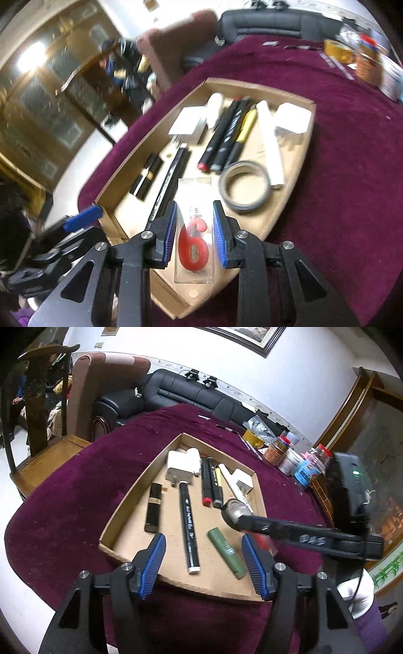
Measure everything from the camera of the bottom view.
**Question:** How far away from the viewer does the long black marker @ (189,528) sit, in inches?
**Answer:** around 7.6 in

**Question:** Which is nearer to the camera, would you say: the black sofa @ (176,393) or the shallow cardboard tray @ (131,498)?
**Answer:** the shallow cardboard tray

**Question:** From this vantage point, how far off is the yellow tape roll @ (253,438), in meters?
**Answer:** around 0.645 m

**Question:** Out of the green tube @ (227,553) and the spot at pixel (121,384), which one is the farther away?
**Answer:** the spot at pixel (121,384)

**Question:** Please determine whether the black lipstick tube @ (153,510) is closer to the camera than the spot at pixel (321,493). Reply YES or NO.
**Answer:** YES

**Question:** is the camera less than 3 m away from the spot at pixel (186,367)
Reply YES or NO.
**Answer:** YES

